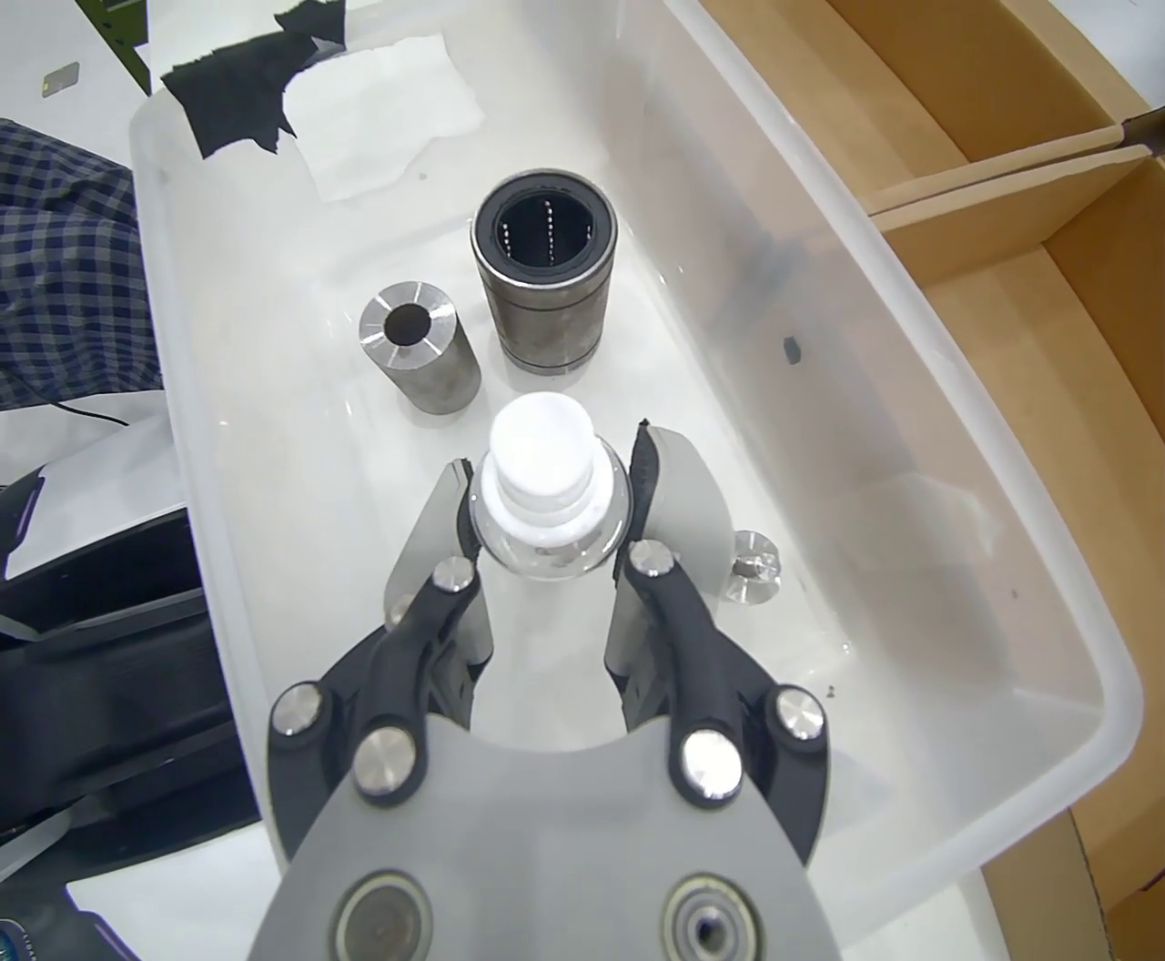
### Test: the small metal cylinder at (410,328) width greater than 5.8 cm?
No

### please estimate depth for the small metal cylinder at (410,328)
Approximately 6.6 in

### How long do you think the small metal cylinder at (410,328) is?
Approximately 2.3 in

